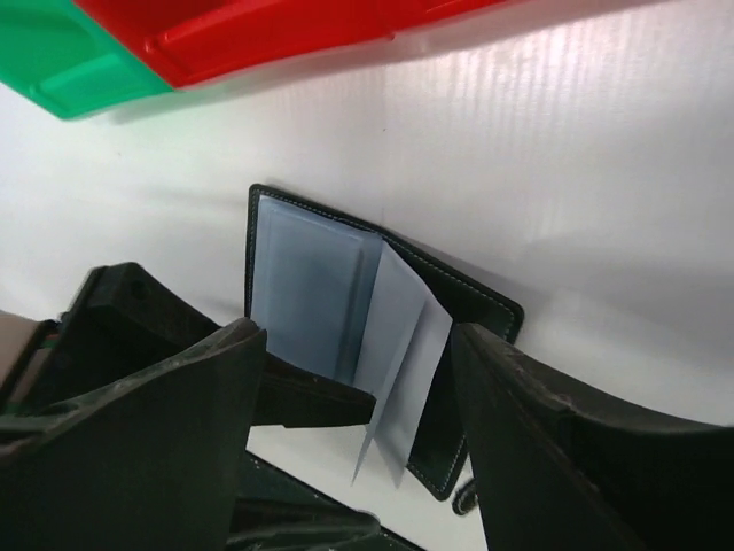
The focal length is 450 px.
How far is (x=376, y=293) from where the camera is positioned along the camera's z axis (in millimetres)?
213

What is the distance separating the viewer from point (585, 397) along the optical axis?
3.17 inches

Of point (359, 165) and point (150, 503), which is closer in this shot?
point (150, 503)

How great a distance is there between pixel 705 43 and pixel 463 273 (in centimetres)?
11.0

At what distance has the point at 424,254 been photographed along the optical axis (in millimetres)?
202

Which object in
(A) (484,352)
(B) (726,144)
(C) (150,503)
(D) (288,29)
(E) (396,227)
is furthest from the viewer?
(E) (396,227)

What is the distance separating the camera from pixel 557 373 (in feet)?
0.310

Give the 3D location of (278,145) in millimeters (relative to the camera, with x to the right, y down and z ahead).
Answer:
(-44, -65, 232)

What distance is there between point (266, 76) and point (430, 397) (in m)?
0.177

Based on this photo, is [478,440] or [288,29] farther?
[288,29]

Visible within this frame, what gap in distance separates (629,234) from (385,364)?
0.375 ft

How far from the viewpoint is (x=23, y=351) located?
14.5cm

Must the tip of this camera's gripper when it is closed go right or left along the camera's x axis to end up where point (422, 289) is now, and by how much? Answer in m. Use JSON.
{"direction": "right", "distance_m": 0.027}

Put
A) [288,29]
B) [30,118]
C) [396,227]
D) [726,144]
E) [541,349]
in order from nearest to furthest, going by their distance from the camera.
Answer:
[726,144]
[288,29]
[541,349]
[396,227]
[30,118]

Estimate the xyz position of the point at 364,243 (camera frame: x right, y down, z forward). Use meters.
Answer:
(0.000, -0.013, 0.205)

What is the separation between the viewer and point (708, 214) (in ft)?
0.469

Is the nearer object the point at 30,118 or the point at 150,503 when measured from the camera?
the point at 150,503

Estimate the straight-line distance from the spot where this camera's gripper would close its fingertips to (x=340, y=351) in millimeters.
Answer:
86

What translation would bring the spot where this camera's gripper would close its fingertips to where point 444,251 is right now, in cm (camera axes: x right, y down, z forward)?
(3.8, -2.7, 4.9)

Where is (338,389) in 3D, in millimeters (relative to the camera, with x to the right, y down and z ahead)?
(-11, 49, 189)

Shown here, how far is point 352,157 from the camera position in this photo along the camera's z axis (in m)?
0.210

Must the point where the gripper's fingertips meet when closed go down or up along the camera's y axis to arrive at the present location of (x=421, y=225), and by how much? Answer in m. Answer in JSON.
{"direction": "up", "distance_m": 0.039}

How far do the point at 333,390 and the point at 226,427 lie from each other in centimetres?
8.2

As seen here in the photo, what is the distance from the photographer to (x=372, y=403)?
0.192 metres

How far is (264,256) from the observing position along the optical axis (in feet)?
0.793

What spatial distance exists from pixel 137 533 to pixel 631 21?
0.183 meters

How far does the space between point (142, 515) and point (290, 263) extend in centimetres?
16.7
